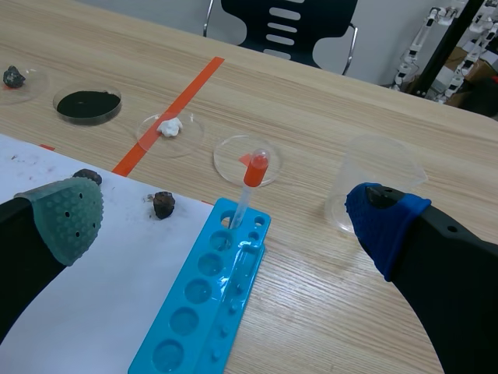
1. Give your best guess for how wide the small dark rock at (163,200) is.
I'd put it at 2.2cm.
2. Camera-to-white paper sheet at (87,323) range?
The depth is 26.0cm.
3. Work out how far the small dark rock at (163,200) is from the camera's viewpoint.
The small dark rock at (163,200) sits about 32.6cm away.
